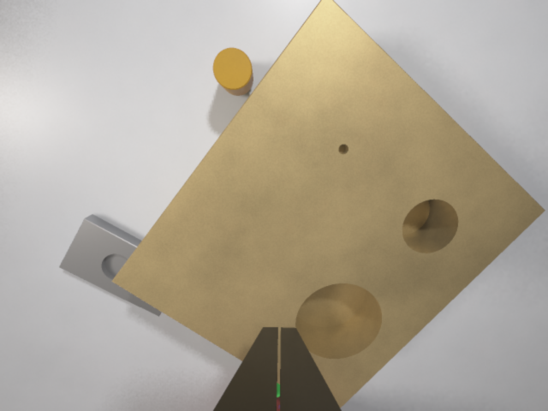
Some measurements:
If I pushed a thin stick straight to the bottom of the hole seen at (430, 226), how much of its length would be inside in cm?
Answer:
2.9 centimetres
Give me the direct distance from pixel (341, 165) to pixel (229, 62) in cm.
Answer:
8.4 centimetres
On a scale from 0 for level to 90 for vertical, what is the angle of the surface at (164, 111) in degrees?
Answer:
0 deg
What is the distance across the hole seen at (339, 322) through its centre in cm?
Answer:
5.2 centimetres
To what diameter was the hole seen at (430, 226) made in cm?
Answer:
3.2 centimetres
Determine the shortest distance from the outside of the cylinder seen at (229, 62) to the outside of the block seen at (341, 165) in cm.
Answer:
0.7 centimetres
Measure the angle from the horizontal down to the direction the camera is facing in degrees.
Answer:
74 deg
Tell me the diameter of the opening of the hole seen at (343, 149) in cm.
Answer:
0.5 centimetres
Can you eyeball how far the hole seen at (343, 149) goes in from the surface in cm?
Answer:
0.6 centimetres
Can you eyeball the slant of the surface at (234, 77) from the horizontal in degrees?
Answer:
0 deg
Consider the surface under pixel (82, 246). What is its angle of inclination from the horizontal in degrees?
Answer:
0 deg
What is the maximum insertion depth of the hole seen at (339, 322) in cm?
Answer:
3.0 centimetres
